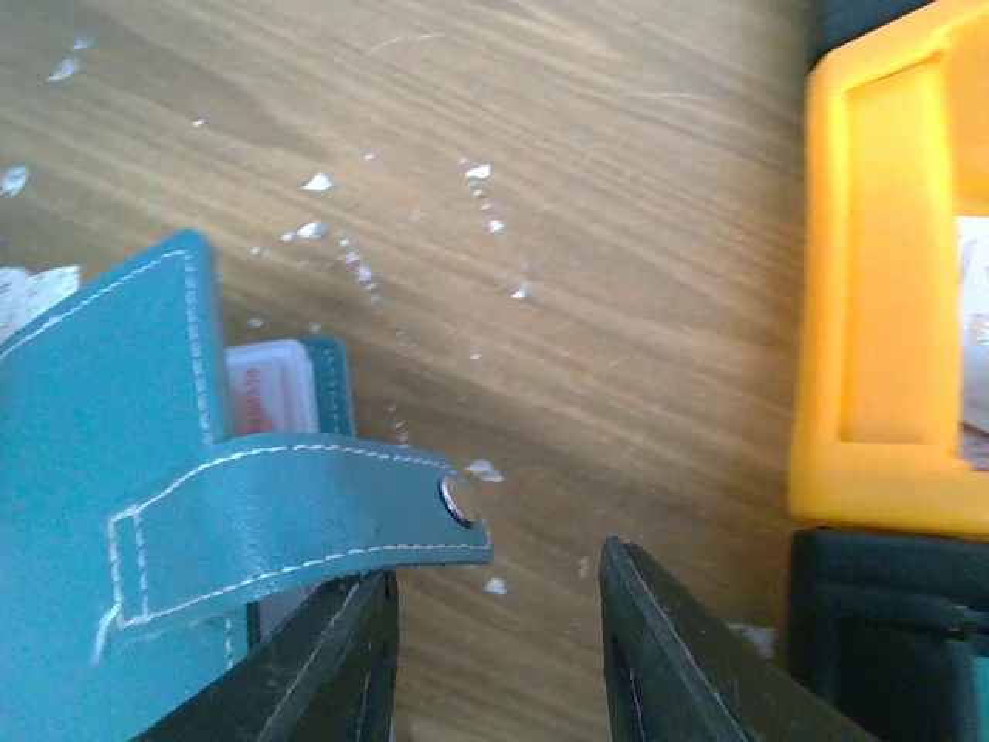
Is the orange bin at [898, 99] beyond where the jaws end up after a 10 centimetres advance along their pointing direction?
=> nope
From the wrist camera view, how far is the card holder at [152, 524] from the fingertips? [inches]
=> 2.0 inches, roughly.
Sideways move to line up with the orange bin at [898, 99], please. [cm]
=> About 9.1 centimetres to the right, I think.
